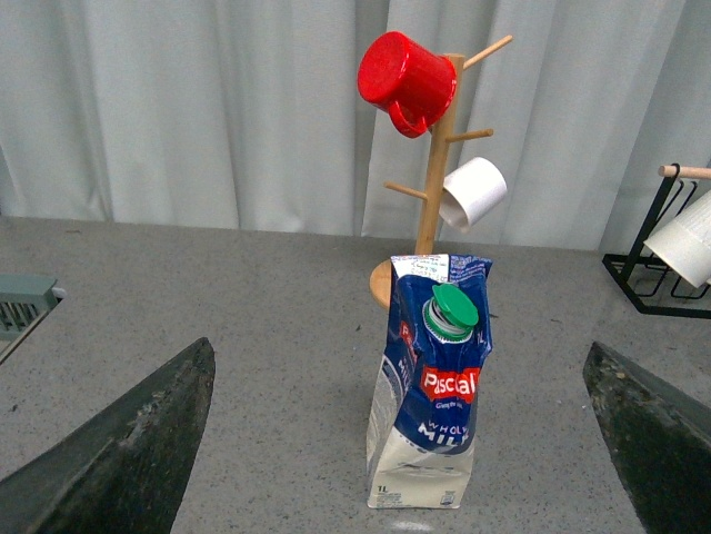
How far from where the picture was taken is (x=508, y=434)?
418 millimetres

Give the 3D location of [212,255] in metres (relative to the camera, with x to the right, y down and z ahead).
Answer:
(-0.207, -0.027, 0.646)

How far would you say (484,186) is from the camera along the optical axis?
51.6cm

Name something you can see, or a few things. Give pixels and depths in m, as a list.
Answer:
- milk [433,384]: 0.253 m

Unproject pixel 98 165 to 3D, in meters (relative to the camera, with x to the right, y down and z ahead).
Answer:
(-0.393, -0.167, 0.676)

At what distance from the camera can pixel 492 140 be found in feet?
2.027

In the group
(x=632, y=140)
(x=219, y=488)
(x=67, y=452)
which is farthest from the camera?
(x=632, y=140)

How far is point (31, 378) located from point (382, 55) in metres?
0.466

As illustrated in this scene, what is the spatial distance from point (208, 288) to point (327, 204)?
22.3 cm

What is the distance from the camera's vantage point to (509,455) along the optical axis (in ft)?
1.310

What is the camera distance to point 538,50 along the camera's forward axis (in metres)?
0.552

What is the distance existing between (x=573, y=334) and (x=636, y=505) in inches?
20.11

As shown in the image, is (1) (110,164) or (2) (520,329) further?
(1) (110,164)

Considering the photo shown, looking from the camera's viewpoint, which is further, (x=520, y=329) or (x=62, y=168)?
(x=62, y=168)

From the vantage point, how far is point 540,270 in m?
0.664

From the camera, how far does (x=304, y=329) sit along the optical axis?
52.3cm

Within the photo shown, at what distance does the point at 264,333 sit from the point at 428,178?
0.258 m

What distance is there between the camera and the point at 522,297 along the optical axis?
0.604 metres
